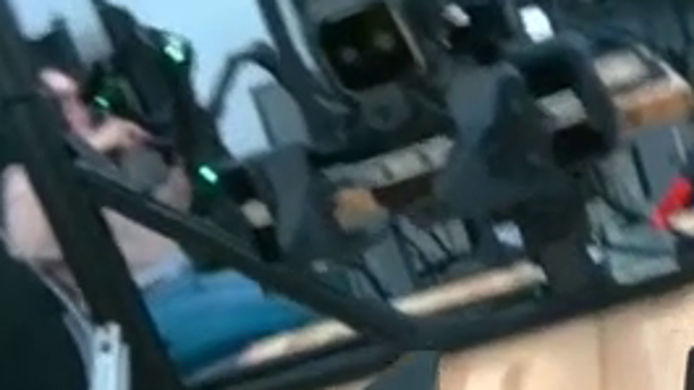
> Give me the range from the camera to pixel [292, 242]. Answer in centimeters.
35.7
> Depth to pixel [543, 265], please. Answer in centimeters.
65.4
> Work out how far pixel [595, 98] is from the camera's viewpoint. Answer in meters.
0.367
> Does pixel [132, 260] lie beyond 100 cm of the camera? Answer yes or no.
No.
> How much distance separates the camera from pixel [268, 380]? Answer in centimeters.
73.4
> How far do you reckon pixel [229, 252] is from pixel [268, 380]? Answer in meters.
0.121
